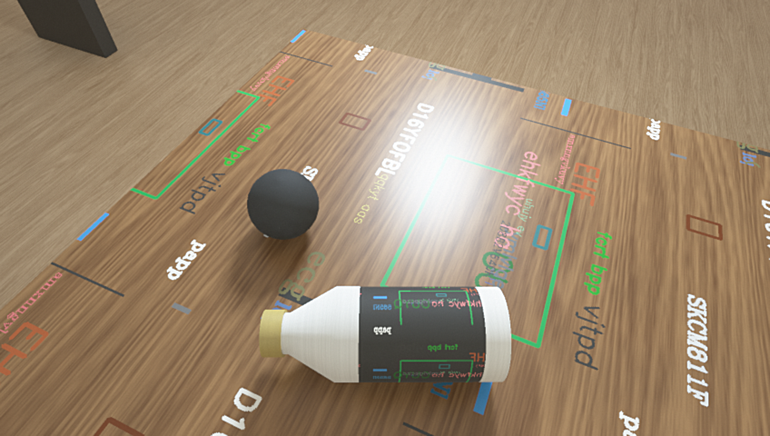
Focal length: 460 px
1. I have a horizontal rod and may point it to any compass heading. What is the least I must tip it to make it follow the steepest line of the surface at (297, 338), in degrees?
45
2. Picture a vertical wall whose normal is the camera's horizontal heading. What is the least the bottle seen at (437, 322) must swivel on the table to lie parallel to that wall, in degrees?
1
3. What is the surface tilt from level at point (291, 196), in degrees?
35
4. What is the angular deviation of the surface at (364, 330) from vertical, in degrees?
68
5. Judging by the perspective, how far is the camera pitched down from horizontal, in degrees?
50
